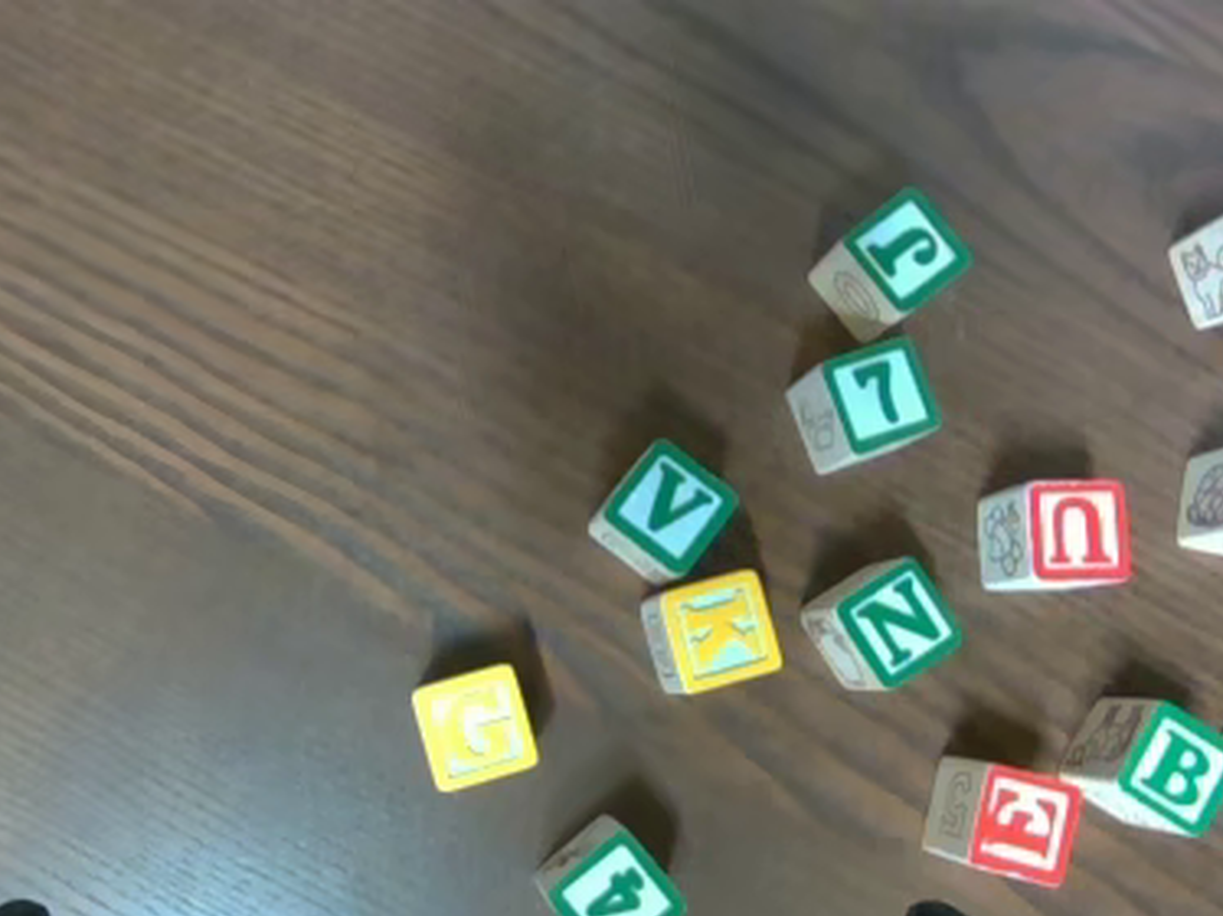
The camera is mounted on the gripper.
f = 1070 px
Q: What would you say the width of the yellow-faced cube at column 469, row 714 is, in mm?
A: Looks like 29 millimetres.
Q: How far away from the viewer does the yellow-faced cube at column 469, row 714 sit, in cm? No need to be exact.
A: Around 30 centimetres.
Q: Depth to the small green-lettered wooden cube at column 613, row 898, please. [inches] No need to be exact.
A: 12 inches or so.
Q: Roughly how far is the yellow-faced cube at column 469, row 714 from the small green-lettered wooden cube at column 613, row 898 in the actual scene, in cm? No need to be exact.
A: They're about 7 centimetres apart.
